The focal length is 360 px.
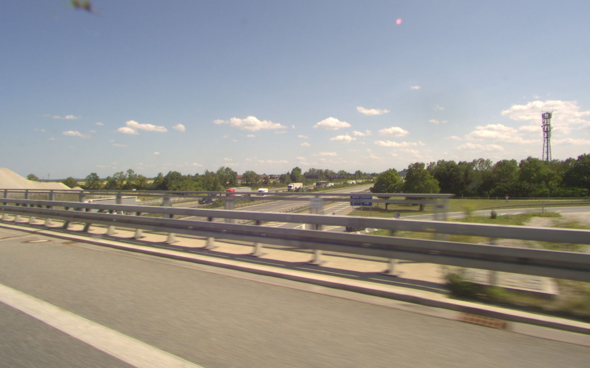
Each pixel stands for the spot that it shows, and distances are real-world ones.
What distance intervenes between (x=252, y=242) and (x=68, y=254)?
428 centimetres

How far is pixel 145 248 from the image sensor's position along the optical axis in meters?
7.93

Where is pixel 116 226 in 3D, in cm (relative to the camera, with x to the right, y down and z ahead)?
(-470, 106, 921)

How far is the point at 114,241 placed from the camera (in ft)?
28.8

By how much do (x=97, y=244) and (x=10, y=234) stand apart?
4.14 m

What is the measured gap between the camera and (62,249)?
822 centimetres

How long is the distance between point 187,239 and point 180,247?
3.09 feet

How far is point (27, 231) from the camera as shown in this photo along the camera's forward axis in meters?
11.1

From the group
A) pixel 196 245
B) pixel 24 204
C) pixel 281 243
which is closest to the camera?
pixel 281 243

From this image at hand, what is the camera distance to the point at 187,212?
8.00 metres

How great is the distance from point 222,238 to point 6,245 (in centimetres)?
583

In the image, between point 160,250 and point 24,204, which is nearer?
point 160,250

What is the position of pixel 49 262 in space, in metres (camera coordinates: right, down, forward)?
(-4.84, 1.48, 6.82)

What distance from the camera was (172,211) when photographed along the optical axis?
8.28 m

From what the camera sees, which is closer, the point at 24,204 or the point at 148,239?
the point at 148,239

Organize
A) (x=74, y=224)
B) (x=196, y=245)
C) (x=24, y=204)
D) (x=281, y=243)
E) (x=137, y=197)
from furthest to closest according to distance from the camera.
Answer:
(x=24, y=204) > (x=74, y=224) > (x=137, y=197) > (x=196, y=245) > (x=281, y=243)

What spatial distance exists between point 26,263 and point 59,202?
5.61 metres

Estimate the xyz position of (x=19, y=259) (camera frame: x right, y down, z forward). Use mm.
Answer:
(-5615, 1474, 7026)

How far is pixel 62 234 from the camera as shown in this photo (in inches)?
396

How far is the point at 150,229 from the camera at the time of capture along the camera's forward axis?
27.3ft

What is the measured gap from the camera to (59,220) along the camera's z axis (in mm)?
12874

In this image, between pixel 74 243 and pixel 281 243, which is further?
pixel 74 243

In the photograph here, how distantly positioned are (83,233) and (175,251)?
171 inches
